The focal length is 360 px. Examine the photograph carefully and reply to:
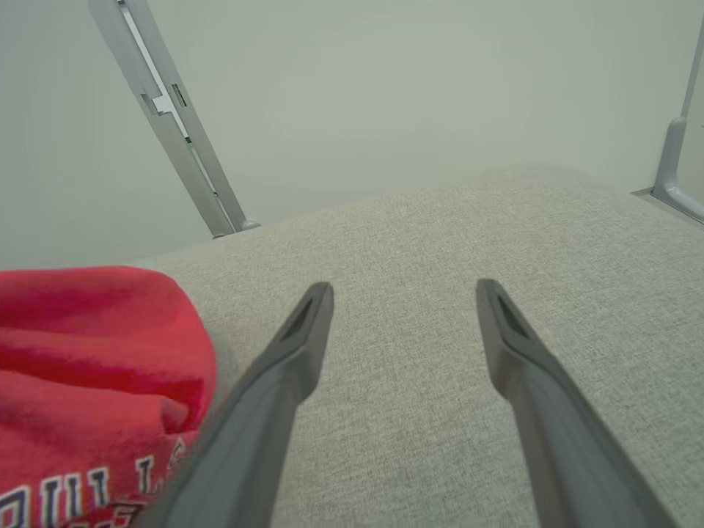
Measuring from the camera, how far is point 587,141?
719 mm

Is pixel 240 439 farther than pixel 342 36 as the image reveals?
No

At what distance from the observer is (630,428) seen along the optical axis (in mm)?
147

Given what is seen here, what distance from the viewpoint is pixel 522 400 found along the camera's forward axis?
71 mm

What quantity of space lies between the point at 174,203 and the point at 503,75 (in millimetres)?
653

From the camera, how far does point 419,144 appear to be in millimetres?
693

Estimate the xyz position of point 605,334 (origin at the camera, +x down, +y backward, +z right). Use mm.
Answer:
(40, -188, 142)

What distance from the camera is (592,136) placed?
0.71 meters

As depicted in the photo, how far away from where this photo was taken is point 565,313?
0.674ft

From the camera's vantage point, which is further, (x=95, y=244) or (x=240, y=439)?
(x=95, y=244)

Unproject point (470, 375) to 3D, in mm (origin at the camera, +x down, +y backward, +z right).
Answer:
(60, -188, 63)

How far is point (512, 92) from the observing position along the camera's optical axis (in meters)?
0.65

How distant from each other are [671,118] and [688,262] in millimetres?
750

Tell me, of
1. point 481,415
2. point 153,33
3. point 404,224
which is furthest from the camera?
point 153,33

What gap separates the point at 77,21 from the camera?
1.763 feet

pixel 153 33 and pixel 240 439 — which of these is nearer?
pixel 240 439

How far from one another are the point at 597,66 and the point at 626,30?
7.7cm

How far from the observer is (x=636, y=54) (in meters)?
0.63

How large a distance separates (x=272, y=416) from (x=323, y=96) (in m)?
0.65

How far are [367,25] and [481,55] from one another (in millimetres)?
208

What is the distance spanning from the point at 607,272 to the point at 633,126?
0.72m

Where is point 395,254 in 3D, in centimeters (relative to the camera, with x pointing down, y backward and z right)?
(-0.8, -29.8, 3.6)

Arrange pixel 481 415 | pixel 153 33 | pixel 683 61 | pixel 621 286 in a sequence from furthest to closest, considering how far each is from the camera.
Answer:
pixel 683 61
pixel 153 33
pixel 621 286
pixel 481 415
